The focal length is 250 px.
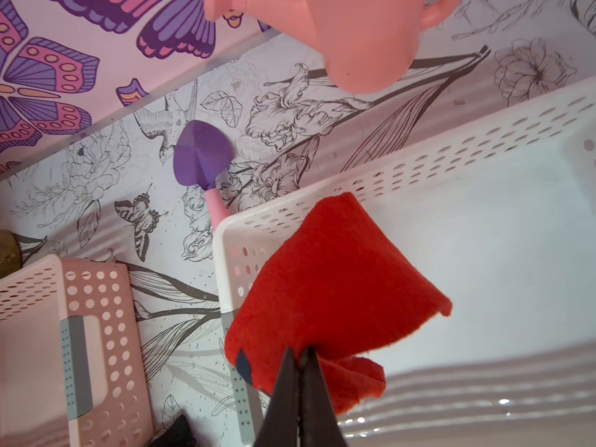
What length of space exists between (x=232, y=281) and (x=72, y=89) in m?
0.39

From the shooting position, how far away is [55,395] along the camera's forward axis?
1.086 feet

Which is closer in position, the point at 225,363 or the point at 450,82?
the point at 450,82

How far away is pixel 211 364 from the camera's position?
274 mm

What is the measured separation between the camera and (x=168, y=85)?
1.198 feet

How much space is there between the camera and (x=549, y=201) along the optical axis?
0.20m

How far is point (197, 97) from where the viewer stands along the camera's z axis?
334 mm

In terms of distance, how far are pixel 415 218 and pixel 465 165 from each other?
5.6 cm

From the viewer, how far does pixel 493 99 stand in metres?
0.23

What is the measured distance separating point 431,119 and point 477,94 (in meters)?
0.04

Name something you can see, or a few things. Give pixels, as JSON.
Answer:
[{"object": "red sock", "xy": [334, 279]}]

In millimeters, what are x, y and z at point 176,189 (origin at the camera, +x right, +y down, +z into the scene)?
(-156, -41, 322)

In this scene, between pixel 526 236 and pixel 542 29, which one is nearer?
pixel 526 236

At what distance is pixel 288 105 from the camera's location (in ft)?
0.95

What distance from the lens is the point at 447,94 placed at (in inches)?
9.39

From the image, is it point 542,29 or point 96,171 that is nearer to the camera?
point 542,29

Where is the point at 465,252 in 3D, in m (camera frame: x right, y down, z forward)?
(0.141, 0.022, 0.211)

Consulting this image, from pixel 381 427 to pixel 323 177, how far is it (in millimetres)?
215
